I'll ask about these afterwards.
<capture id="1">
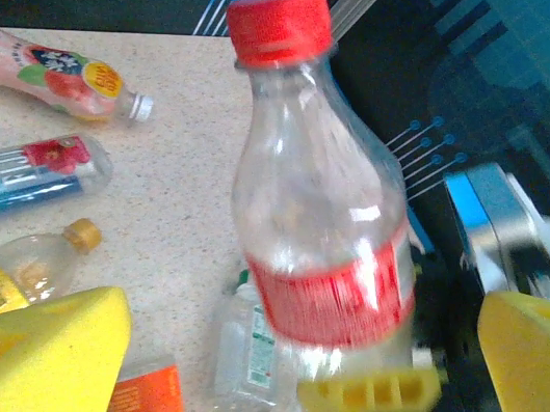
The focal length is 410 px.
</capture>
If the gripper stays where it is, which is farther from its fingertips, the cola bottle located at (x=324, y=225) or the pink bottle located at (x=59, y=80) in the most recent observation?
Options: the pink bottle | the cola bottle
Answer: the pink bottle
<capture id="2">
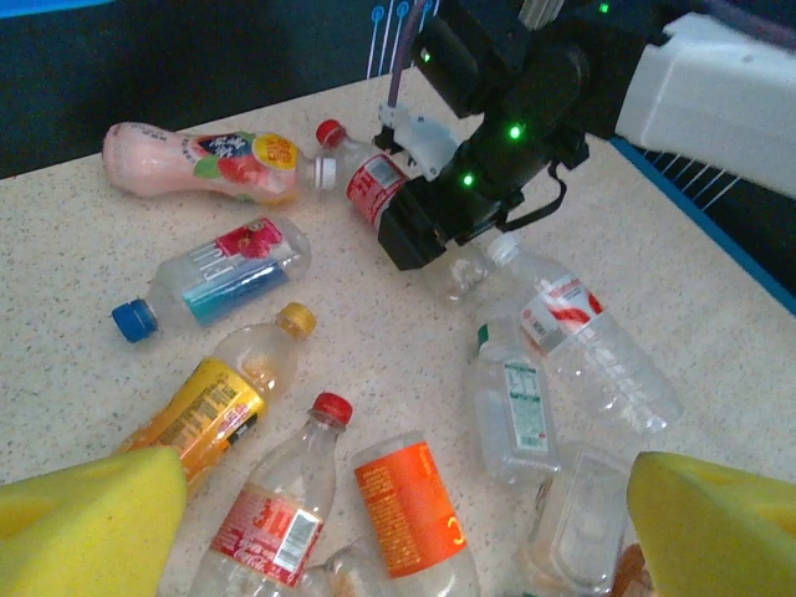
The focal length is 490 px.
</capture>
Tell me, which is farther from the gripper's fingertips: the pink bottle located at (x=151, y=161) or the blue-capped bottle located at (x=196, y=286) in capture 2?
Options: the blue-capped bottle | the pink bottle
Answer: the pink bottle
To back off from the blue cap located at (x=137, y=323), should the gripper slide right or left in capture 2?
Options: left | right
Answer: right
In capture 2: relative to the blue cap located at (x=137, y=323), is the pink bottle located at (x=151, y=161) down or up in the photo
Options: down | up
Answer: up
